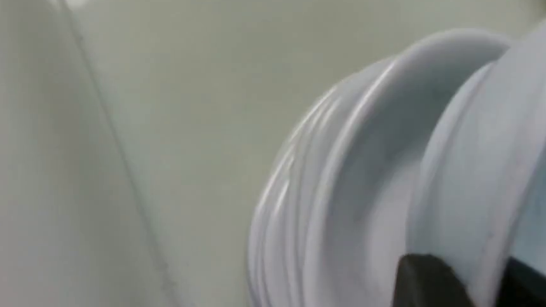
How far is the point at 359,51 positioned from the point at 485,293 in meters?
0.161

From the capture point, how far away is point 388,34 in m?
0.252

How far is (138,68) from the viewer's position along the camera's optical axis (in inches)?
8.84

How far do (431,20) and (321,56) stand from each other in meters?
0.054

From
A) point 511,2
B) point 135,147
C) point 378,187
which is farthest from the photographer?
point 511,2

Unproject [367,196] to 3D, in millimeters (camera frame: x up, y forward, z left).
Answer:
(-13, 177, -29)

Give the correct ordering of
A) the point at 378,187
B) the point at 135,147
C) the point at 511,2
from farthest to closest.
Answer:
the point at 511,2 > the point at 135,147 > the point at 378,187

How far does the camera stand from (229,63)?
0.773ft

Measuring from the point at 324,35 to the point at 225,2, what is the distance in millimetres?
44

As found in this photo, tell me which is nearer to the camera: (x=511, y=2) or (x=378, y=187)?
(x=378, y=187)

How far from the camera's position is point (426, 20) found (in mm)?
258

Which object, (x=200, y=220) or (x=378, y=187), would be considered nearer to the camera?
(x=378, y=187)

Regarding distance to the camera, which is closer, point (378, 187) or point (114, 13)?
point (378, 187)

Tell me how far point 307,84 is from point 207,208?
0.067m

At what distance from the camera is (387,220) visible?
0.180m

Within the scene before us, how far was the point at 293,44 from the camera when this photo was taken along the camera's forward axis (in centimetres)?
24.3

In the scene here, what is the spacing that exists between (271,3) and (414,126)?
9.4cm

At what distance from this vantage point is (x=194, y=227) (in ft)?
0.729

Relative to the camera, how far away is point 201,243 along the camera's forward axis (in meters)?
0.222

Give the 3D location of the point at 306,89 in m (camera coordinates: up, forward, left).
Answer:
(0.026, 0.241, -0.014)

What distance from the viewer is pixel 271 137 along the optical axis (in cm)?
23.4

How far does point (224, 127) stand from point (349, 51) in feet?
0.209

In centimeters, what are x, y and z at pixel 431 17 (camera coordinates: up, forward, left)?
(6.0, 25.9, -7.0)
